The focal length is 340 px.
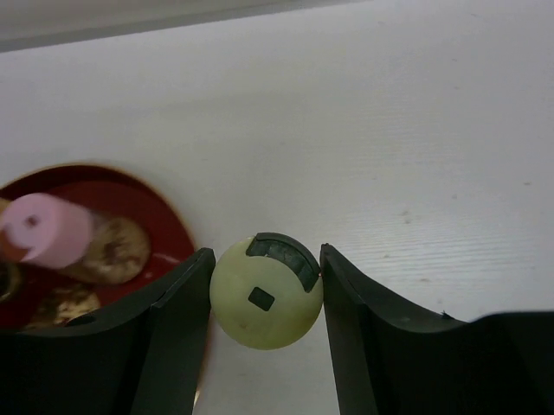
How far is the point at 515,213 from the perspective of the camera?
284 millimetres

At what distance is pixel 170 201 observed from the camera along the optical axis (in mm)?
335

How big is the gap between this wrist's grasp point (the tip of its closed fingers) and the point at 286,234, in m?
0.16

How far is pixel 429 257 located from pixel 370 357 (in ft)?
0.81

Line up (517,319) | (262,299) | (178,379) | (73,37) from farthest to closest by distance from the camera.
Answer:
1. (73,37)
2. (262,299)
3. (178,379)
4. (517,319)

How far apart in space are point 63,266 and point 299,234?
18.6 centimetres

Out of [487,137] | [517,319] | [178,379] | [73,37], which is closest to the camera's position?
[517,319]

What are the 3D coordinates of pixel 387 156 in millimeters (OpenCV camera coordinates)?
(101, -51, 315)

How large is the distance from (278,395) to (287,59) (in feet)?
1.06

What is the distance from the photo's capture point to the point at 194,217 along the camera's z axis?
0.33 m

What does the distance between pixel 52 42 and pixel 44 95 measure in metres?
0.08

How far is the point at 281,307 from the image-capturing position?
12.1 centimetres

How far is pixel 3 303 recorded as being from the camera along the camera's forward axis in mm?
328

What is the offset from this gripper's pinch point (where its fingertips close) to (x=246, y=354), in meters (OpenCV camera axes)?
(-0.022, 0.102, 0.138)

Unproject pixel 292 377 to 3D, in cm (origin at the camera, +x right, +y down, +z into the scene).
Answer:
(1.1, 13.6, 27.6)

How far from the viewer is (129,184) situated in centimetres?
33.6

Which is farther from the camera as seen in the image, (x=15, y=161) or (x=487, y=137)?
(x=15, y=161)

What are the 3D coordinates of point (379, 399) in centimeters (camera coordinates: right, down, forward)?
(2.0, 3.7, 6.6)

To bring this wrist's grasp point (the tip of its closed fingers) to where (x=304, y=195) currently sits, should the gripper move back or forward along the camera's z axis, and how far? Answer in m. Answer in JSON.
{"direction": "forward", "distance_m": 0.168}

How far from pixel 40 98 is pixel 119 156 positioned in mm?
141

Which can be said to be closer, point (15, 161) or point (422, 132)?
point (422, 132)

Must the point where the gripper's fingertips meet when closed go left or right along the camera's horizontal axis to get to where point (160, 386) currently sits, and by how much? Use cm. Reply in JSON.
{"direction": "left", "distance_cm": 2.3}

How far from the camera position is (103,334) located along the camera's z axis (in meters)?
0.06

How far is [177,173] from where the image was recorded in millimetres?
343

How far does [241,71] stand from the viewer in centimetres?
36.5

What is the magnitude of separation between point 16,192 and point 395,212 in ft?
1.22
